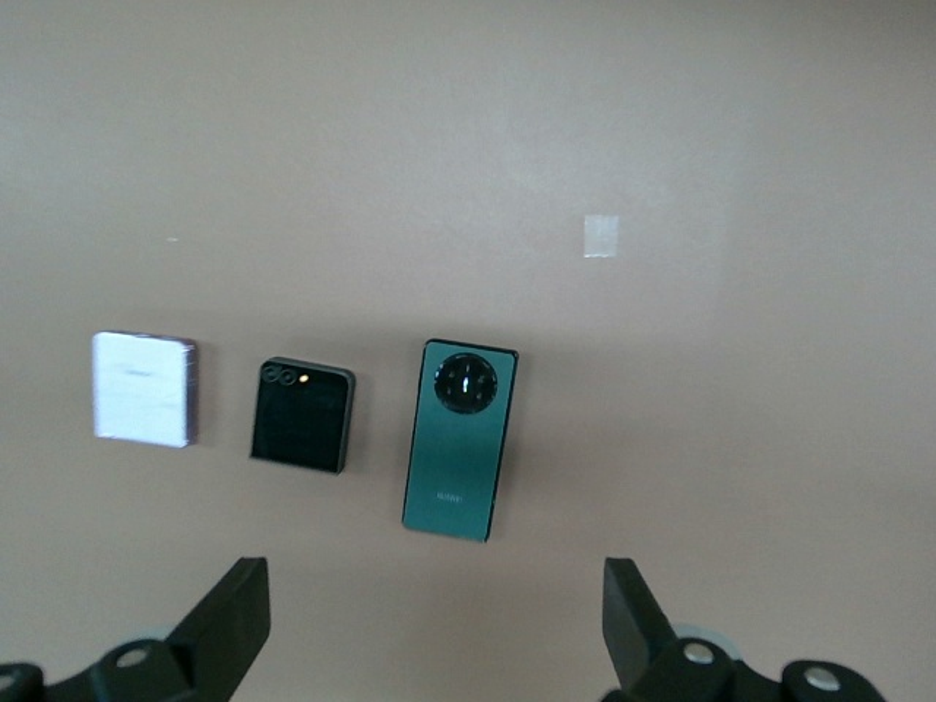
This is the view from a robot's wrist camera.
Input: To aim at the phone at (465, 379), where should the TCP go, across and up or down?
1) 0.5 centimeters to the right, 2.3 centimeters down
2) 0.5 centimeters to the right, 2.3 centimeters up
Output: 2
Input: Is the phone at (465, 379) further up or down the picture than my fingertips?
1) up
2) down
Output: 1
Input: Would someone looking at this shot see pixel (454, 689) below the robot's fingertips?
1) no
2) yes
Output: 2
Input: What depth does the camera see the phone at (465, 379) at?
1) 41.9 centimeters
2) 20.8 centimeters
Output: 1
